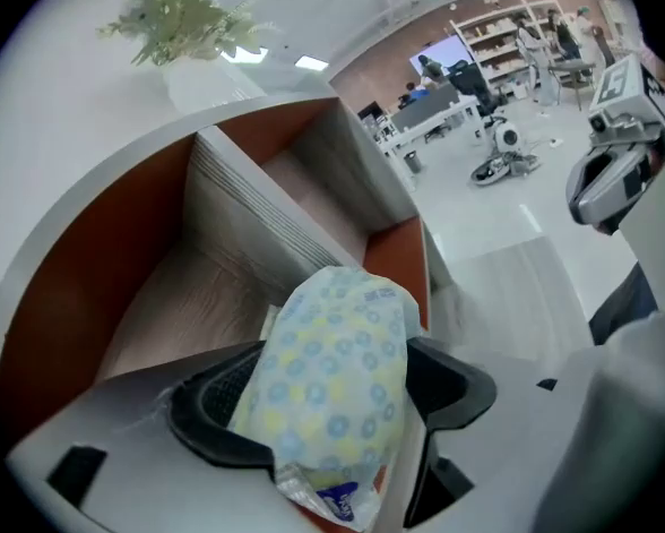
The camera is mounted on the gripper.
Question: What's the z-distance of the wooden shelf located at (193,299) from the camera? Tell me briefly.
Answer: Maybe 14.0 cm.

Question: how about the point at (477,211), is it farther than 200 cm from the camera
(Y/N)
Answer: N.

Question: Need to know if the point at (477,226) is further from the camera than the point at (492,258). (Y/N)
Answer: Y.

Question: Could you check which is nearer to the camera, the point at (417,239) or the point at (286,223)? Tell me briefly.
Answer: The point at (286,223).

